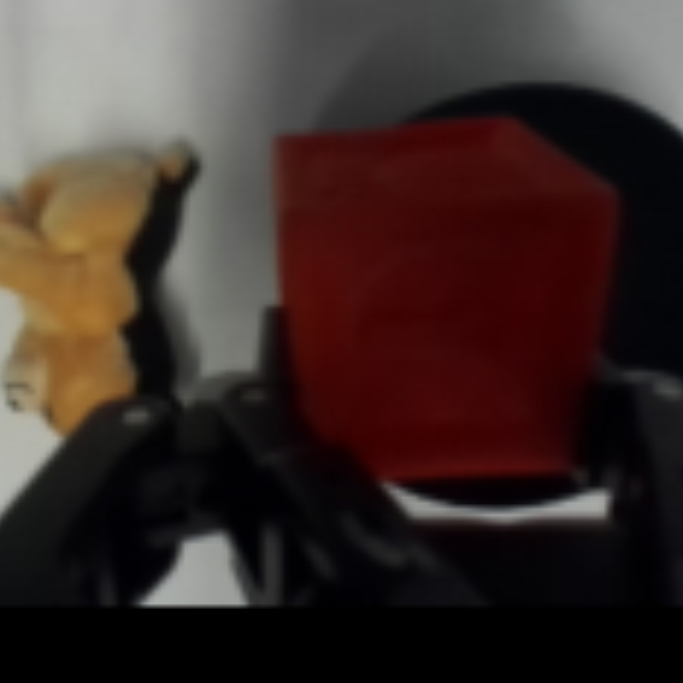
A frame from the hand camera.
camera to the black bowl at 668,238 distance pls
~30.2cm

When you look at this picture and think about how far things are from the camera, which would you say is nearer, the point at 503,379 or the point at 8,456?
The point at 503,379

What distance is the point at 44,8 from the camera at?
~27.8cm

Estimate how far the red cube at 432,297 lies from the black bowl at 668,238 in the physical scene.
~22.2cm

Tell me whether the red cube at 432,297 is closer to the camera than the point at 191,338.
Yes

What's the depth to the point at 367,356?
~12.3cm

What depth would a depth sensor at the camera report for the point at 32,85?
~29.0cm

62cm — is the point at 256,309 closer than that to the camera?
Yes

